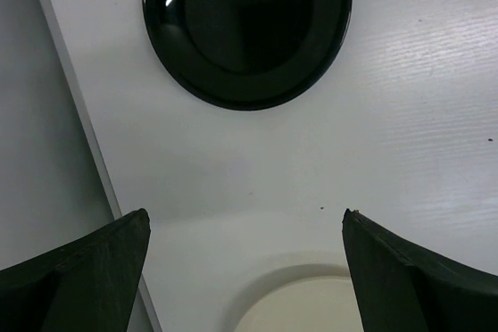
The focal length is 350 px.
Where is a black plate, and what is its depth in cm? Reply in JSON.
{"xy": [245, 32], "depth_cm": 26.1}
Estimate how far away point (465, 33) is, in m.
0.254
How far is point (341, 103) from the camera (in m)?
0.279
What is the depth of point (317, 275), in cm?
33.1
